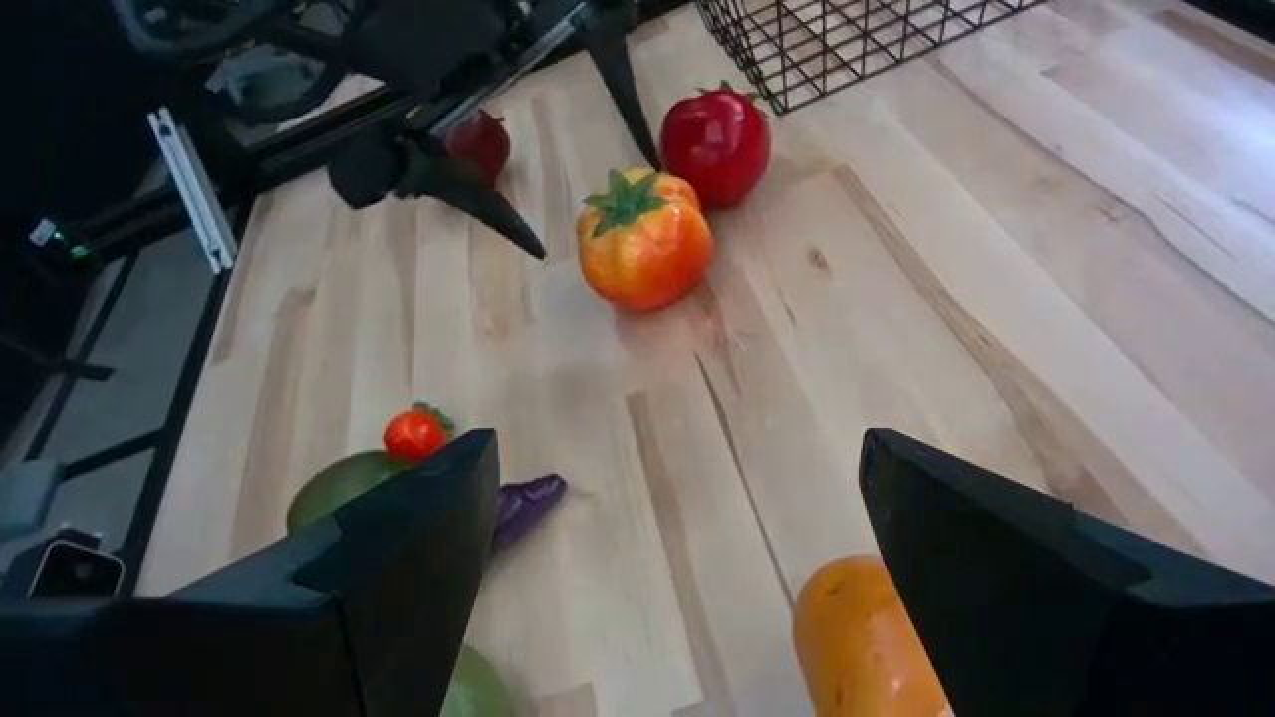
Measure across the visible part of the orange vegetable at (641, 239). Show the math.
True size ≈ 7.3 cm
Endpoints: (578, 239), (712, 239)
Size in the image = 712 − 578 = 134 px
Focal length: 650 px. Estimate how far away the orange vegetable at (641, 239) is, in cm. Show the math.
Distance from the camera = focal length × true size / size in the image = 650 × 7.3 / 134 = 35.4 cm
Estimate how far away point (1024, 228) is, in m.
0.34
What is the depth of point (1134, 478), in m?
0.25
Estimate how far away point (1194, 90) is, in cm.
35.4
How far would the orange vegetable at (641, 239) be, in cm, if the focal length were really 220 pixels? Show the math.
Distance from the camera = focal length × true size / size in the image = 220 × 7.3 / 134 = 12.0 cm
